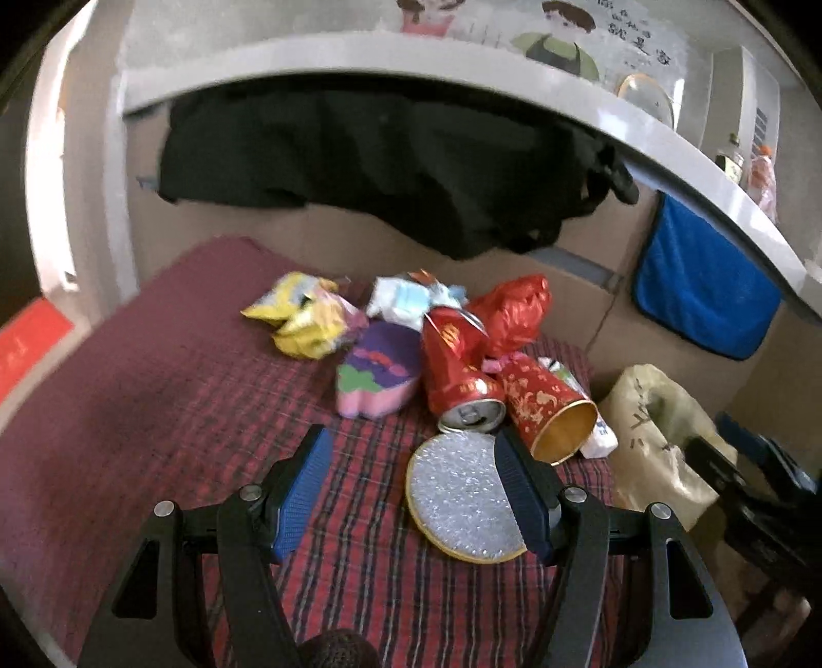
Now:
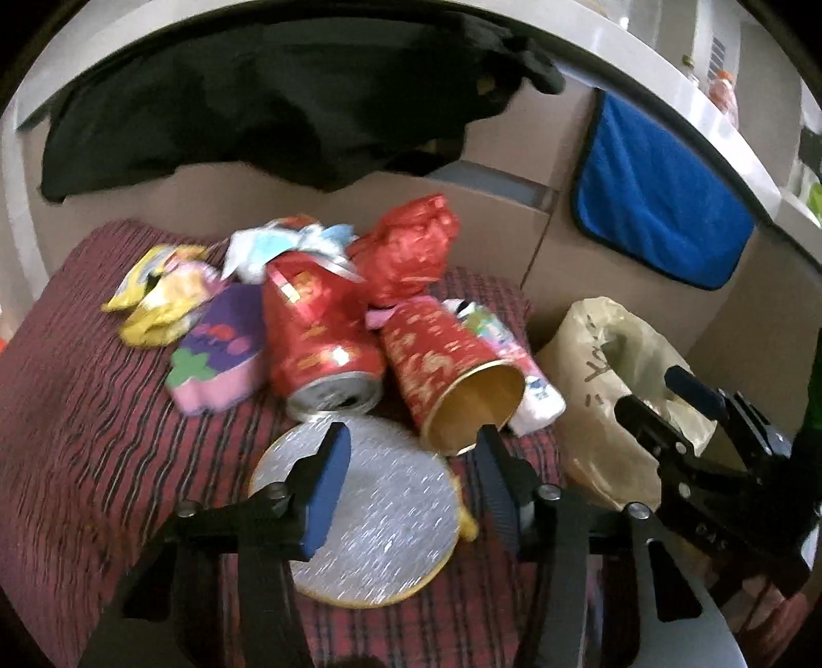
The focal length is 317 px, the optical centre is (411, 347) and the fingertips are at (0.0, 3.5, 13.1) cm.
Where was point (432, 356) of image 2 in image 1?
[542, 394]
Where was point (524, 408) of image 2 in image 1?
[593, 439]
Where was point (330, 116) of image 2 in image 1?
[468, 200]
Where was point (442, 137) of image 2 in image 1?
[545, 228]
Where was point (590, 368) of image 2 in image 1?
[636, 419]
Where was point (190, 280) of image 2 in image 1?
[331, 309]
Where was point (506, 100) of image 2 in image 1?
[595, 207]
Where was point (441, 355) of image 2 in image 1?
[548, 394]
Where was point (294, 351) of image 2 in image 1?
[452, 380]
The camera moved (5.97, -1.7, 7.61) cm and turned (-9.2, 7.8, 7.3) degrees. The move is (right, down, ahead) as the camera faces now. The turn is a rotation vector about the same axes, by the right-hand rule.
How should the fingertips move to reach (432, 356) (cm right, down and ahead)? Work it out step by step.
In image 1: (542, 394)
Lens distortion: too large to triangulate
Depth by eye ≈ 16.5 cm
Right of the camera = (x − centre x) × depth / focal length = (432 − 411) × 16.5 / 317 = 1.1 cm
Down from the camera = (y − centre y) × depth / focal length = (356 − 347) × 16.5 / 317 = 0.5 cm
Offset = (right, down, depth) − fingertips = (1.1, 0.5, 16.5) − (0.0, 3.5, 13.1) = (1.1, -3.0, 3.4) cm
Between the fingers? no
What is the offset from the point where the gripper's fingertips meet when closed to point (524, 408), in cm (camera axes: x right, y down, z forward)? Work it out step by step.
In image 1: (593, 439)
Lens distortion: too large to triangulate
Depth by eye ≈ 18.9 cm
Right of the camera ≈ 7.1 cm
Down from the camera ≈ 3.9 cm
Offset = (right, down, depth) − fingertips = (7.1, 3.9, 18.9) − (0.0, 3.5, 13.1) = (7.1, 0.4, 5.8) cm
Between the fingers? no
